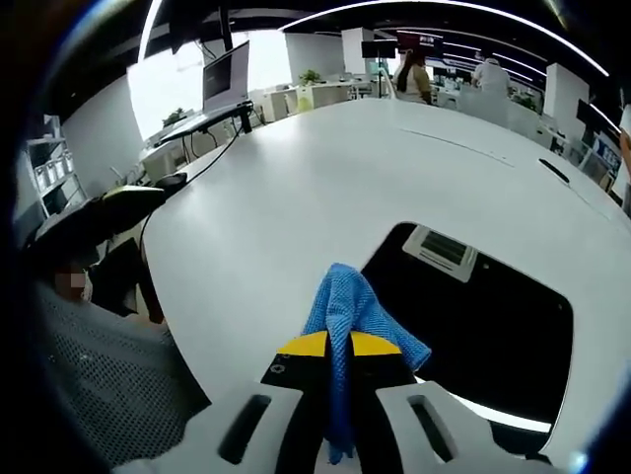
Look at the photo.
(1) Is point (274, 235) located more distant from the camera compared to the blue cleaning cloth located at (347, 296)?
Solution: Yes.
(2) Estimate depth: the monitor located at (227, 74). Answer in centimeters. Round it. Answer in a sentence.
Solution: In camera coordinates, the monitor located at (227, 74) has a depth of 54 cm.
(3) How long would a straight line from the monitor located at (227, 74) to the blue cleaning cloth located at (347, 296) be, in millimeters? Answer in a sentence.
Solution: The segment joining the monitor located at (227, 74) and the blue cleaning cloth located at (347, 296) has a length of 887 mm.
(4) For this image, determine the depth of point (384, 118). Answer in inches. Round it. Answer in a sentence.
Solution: Relative to the camera, point (384, 118) sits at a depth of 22 in.
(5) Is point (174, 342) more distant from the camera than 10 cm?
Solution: Yes.
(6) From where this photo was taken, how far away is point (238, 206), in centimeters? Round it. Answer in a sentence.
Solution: The distance between the lens and point (238, 206) is 27 cm.
